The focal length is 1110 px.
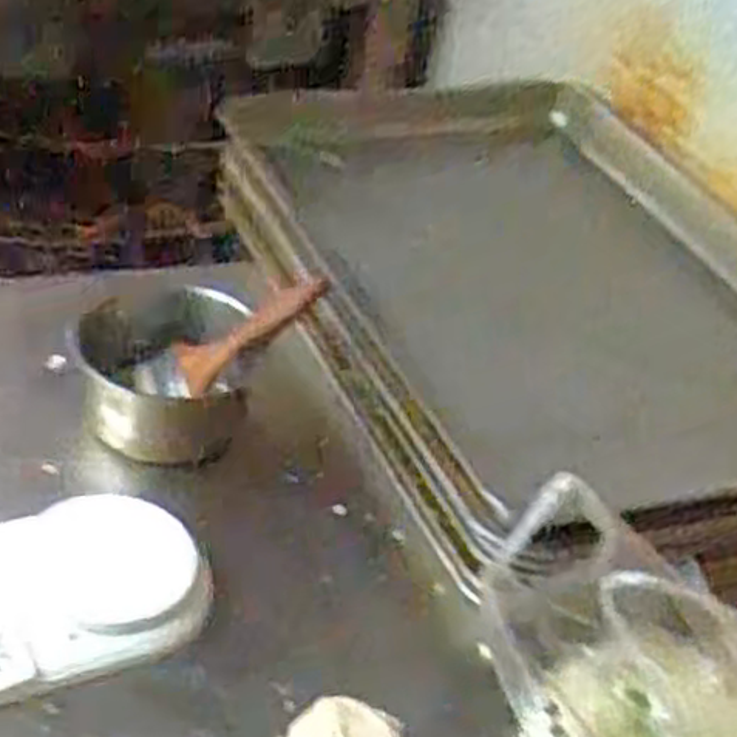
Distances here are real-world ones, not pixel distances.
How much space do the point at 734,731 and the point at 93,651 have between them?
1.275ft

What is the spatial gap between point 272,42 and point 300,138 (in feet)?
0.441

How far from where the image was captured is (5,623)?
673 millimetres

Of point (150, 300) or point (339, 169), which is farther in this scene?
point (339, 169)

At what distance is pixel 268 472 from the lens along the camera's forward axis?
0.817m

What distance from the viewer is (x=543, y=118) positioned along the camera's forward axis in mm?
1143

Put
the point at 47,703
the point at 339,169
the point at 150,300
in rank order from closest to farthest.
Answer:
1. the point at 47,703
2. the point at 150,300
3. the point at 339,169

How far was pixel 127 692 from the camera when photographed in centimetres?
66.2

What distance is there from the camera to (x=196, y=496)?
80.8cm

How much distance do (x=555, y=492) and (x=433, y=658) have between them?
0.236 meters

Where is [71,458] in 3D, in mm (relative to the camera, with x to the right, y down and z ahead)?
(-223, 66, 814)

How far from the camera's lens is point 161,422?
805 millimetres

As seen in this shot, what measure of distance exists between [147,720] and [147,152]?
756 millimetres

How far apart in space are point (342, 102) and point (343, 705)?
649 millimetres

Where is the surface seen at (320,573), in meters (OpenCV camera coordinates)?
(-0.035, 0.149, 0.797)

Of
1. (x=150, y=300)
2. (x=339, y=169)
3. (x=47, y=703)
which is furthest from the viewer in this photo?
(x=339, y=169)

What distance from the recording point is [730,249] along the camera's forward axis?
1068 millimetres

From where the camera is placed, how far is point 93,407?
2.642 feet

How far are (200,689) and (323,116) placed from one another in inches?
25.04

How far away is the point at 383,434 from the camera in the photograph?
82.4 centimetres

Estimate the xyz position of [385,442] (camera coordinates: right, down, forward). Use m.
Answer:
(0.010, 0.056, 0.823)
